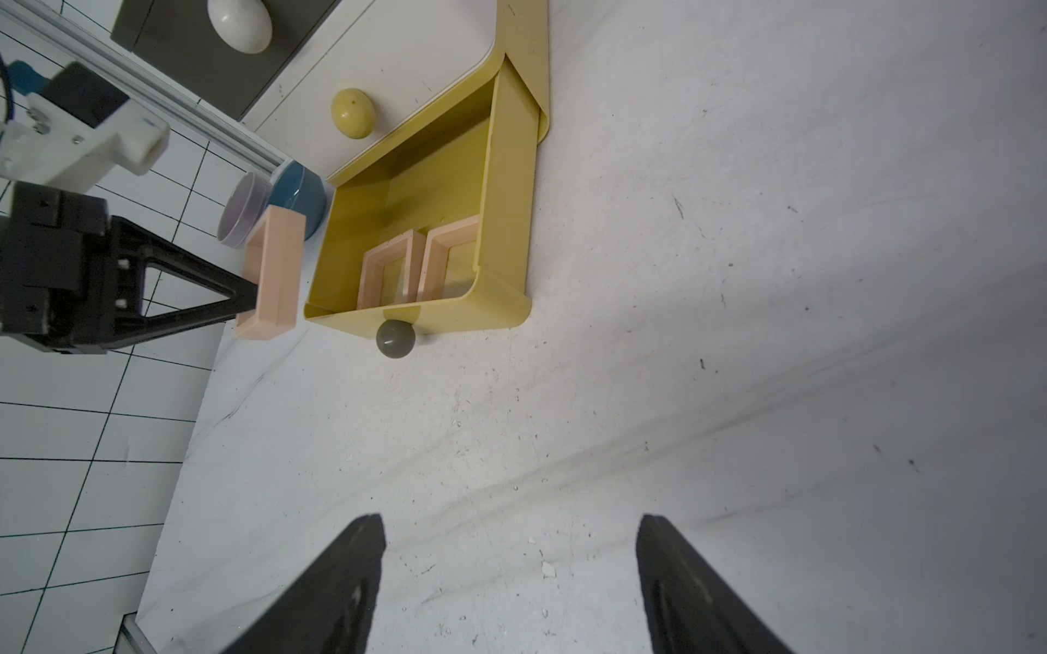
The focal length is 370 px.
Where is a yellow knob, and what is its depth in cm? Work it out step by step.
Position in the image: (350, 105)
Endpoints: (331, 113), (375, 113)
Span in pixels = 375 - 331 = 44 px
Physical span ~ 2.8 cm
Depth = focal length * physical span / span in pixels = 370 * 2.8 / 44 = 23.5 cm
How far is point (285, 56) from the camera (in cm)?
23.2
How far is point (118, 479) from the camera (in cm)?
51.7
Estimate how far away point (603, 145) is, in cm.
25.5
